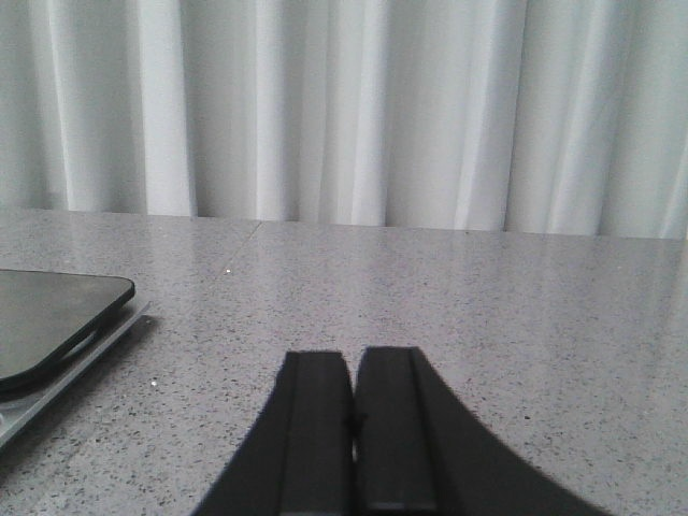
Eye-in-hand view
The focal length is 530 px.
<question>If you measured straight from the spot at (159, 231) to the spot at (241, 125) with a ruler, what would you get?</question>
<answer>around 177 millimetres</answer>
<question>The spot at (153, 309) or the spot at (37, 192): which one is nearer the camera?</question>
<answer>the spot at (153, 309)</answer>
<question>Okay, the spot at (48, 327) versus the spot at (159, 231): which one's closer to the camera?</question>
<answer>the spot at (48, 327)</answer>
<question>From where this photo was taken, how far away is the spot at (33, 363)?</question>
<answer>around 279 millimetres</answer>
